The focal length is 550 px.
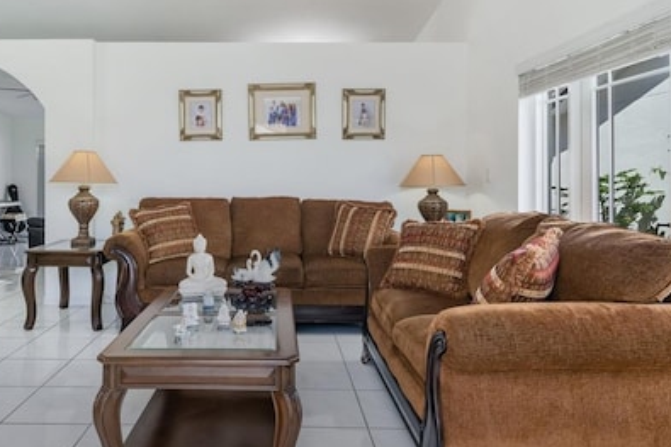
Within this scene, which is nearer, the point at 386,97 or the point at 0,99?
the point at 386,97

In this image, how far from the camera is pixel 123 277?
366 cm

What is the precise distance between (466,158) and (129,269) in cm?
305

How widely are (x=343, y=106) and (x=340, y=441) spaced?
3267 mm

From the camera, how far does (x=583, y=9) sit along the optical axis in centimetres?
302

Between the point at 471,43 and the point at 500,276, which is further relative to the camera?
the point at 471,43

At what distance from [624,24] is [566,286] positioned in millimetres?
1358

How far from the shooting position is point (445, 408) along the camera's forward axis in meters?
1.80

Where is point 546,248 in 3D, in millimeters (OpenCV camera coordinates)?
(762, 88, 2129)

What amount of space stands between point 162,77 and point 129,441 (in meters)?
3.58

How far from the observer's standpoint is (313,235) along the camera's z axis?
4.51 m

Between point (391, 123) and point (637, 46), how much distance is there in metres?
2.56

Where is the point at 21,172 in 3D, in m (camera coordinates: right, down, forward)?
(-6.47, -1.04, 10.60)

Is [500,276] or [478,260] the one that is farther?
[478,260]

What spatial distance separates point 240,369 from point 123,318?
2099 millimetres

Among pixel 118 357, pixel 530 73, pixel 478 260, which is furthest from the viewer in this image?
pixel 530 73

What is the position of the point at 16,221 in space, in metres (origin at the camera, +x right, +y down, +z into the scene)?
(-5.33, -0.02, 8.62)

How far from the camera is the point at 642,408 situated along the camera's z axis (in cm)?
185

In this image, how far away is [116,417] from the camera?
1867 mm

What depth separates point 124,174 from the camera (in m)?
4.81

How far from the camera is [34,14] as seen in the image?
17.1 feet

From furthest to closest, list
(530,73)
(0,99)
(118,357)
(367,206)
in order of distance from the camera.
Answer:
(0,99) → (367,206) → (530,73) → (118,357)

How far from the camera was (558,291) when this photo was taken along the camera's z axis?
7.24ft
